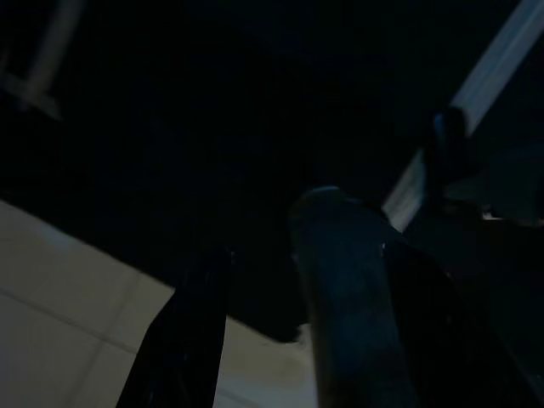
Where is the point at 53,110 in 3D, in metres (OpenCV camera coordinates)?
(-0.319, -0.132, 0.488)

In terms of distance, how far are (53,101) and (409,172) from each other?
0.55 m

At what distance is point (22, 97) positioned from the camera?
47.7 cm

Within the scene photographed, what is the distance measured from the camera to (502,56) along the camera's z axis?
0.52 metres

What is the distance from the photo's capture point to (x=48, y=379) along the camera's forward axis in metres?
0.86

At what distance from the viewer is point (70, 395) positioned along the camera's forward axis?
0.87m

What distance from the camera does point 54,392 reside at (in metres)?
0.87

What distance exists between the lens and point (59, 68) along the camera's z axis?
0.47 meters

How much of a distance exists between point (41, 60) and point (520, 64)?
697 millimetres

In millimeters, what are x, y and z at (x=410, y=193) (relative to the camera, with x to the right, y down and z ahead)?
(229, -16, 586)

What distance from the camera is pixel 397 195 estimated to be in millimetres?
584

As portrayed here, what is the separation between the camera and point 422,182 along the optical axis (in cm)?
58.2

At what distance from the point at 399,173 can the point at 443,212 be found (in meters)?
0.11

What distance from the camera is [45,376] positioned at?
0.86m

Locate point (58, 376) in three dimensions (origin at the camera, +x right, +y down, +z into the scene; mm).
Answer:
(-550, 440, 862)
